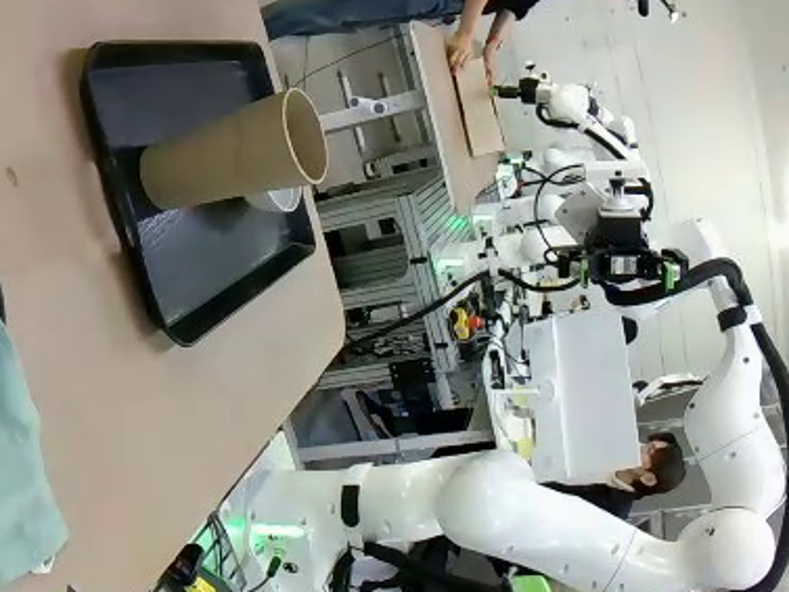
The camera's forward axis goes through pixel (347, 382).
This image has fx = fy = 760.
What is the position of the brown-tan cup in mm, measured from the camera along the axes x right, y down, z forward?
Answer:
-66, -198, 610
